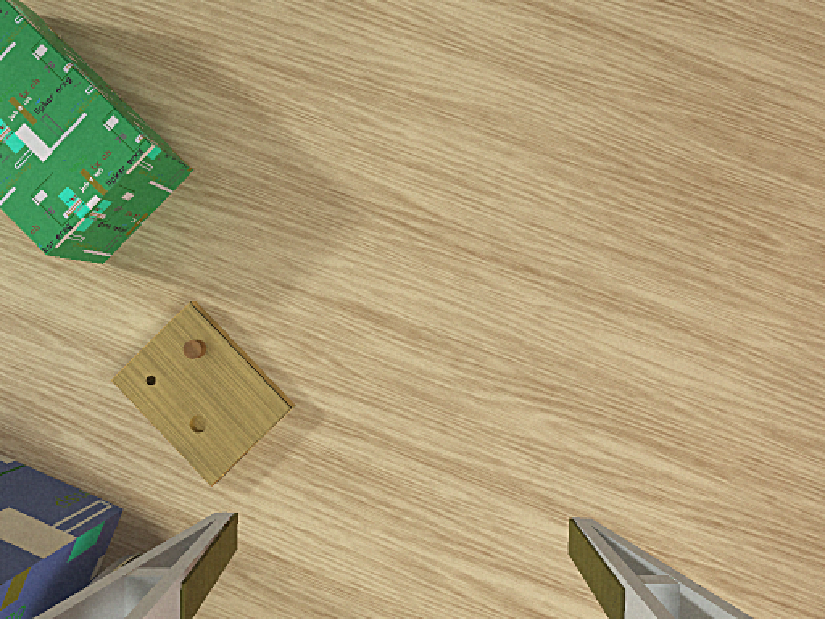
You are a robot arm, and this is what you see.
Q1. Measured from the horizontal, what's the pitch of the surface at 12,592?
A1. 90 degrees

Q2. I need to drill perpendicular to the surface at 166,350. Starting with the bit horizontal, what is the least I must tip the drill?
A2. 90 degrees

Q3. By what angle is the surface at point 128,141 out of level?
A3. 0 degrees

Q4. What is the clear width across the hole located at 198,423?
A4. 0.4 inches

